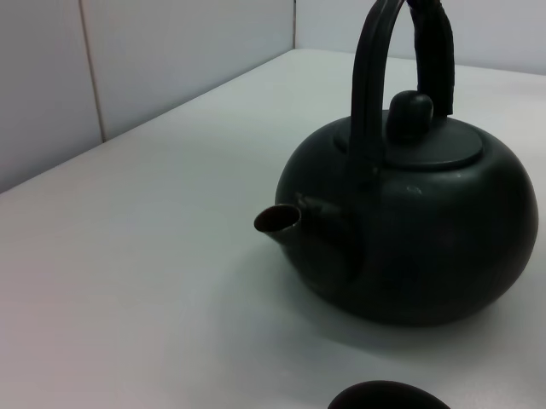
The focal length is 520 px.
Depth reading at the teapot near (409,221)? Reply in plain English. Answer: Somewhere near 22.7 centimetres.
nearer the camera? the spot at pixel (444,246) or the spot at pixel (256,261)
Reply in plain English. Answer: The spot at pixel (444,246) is nearer the lens.
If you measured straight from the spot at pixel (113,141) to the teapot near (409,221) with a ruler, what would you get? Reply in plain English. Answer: Around 33.8 centimetres, point to point.
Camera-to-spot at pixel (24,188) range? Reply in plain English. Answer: Depth: 40.5 centimetres.
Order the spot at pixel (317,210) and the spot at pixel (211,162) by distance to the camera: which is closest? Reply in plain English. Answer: The spot at pixel (317,210) is nearer.
